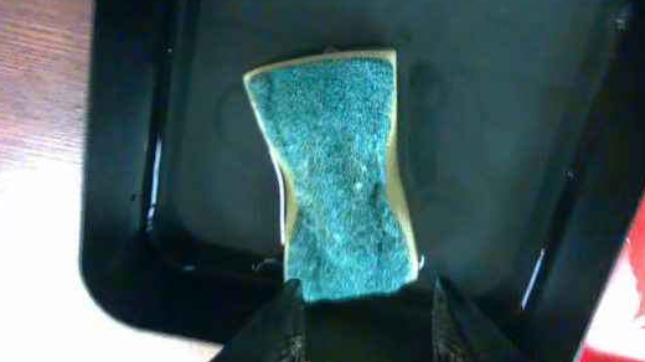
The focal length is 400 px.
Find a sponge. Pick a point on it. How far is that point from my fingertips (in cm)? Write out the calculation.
Where the fingertips would meet: at (368, 299), depth ≈ 9.5 cm
Sponge: at (340, 175), depth ≈ 14.6 cm
Ahead = object depth - fingertip depth = 14.6 - 9.5 = 5.1 cm
Right of the fingertips ≈ -1.1 cm
Down from the fingertips ≈ -2.7 cm
Total distance = √(ahead² + right² + down²) = √(5.1² + (-1.1)² + (-2.7)²) = 5.9 cm
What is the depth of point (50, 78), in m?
0.169
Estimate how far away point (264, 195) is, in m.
0.178
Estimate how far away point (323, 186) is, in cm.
14.7
